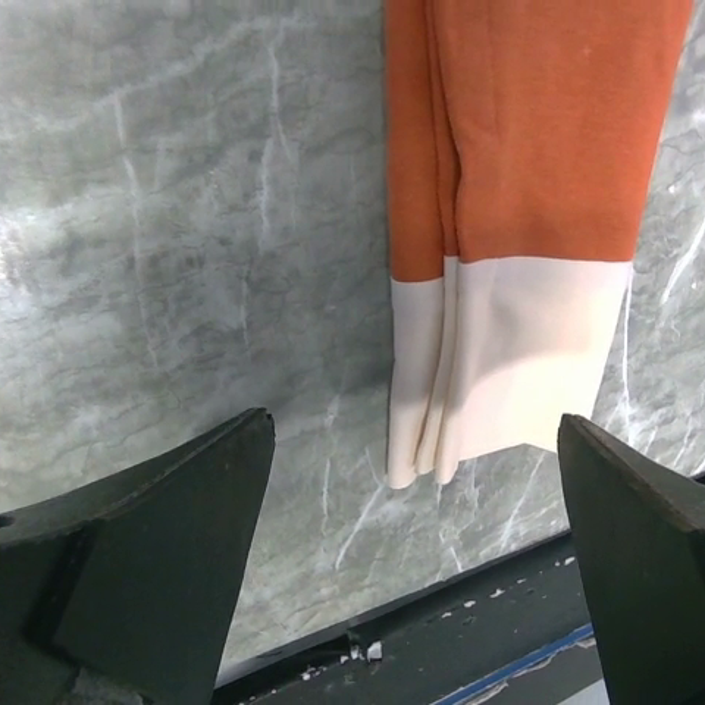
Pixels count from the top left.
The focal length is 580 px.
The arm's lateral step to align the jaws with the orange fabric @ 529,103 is 3cm right.
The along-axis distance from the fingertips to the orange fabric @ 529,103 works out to 6cm.
